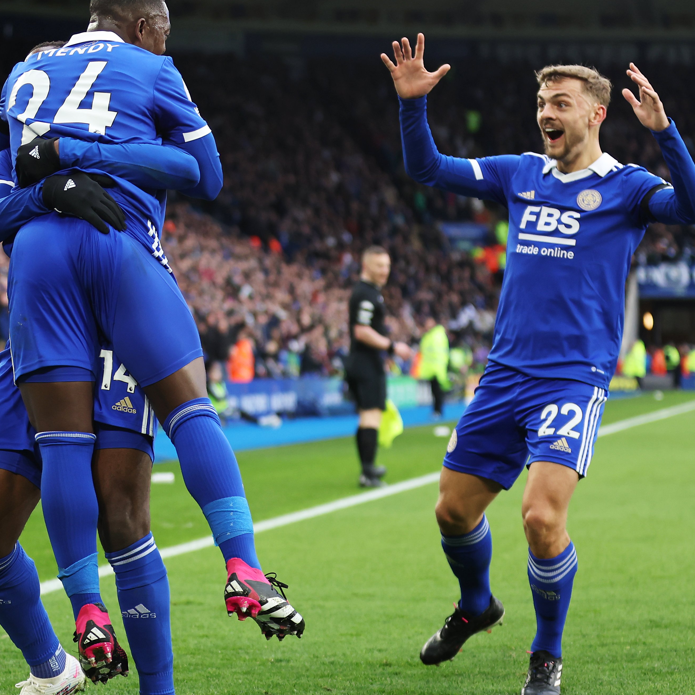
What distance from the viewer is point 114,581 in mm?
6118

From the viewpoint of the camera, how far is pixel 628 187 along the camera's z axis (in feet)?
13.8

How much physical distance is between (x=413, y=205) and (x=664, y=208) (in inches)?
1399

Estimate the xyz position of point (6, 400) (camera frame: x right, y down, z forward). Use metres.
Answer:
(-0.99, 0.15, 3.25)

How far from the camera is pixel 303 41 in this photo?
133ft

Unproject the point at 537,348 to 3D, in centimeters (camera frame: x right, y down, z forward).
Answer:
(71, 1, 418)

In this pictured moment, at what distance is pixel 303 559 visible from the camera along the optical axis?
22.4ft

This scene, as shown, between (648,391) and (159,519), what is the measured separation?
97.7 ft

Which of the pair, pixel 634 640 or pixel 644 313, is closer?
pixel 634 640

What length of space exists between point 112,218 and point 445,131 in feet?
124

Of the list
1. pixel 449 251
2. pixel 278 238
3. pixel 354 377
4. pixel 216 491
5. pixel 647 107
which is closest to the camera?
pixel 216 491

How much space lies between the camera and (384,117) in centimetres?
3978

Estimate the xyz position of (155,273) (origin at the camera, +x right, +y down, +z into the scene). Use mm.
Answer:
(-530, -203, 3094)

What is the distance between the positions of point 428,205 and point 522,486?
97.9 feet

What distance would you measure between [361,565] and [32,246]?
402cm

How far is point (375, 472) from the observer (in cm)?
1085

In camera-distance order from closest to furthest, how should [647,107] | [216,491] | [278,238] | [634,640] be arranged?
[216,491]
[647,107]
[634,640]
[278,238]

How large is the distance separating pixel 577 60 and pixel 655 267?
8.97 metres

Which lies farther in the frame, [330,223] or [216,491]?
[330,223]

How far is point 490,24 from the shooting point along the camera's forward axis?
1664 inches

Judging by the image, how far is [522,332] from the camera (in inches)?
166

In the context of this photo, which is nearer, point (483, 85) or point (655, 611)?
point (655, 611)

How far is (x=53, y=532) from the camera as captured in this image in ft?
9.89
